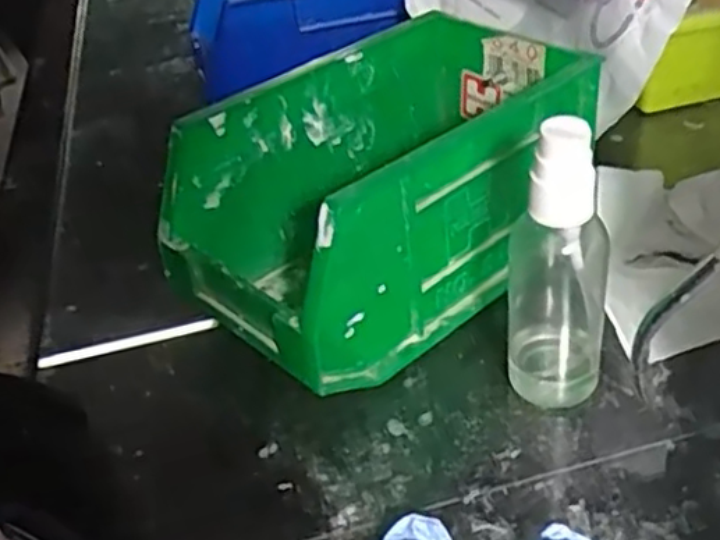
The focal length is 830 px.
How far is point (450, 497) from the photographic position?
11.08 inches

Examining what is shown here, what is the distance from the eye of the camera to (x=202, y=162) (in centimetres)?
33.9

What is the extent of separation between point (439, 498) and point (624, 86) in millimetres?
200

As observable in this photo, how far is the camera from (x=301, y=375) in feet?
0.988

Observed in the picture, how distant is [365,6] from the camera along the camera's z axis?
46.3 cm

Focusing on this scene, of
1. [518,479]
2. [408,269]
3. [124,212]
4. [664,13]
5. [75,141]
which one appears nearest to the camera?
[518,479]

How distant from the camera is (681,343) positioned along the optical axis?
320mm

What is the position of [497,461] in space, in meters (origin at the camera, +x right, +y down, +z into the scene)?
(0.049, 0.067, 0.290)

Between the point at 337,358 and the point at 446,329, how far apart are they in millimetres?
56

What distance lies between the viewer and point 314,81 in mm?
363

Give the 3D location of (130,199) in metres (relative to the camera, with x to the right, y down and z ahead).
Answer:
(-0.126, -0.039, 0.474)

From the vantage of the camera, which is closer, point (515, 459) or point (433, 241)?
point (515, 459)

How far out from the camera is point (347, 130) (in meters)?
0.387

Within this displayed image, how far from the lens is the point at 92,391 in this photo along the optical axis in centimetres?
34.0

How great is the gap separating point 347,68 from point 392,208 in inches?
4.08

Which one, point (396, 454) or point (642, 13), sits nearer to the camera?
point (396, 454)

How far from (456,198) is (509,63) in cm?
9.6

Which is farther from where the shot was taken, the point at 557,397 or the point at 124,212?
the point at 124,212

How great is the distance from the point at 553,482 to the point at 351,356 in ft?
0.286

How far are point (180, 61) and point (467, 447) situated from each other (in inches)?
16.22

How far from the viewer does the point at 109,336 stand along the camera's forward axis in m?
0.370

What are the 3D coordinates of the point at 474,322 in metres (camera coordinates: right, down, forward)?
(0.048, 0.022, 0.349)

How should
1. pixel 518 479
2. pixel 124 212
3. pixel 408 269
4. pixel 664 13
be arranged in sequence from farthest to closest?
pixel 124 212 > pixel 664 13 > pixel 408 269 > pixel 518 479
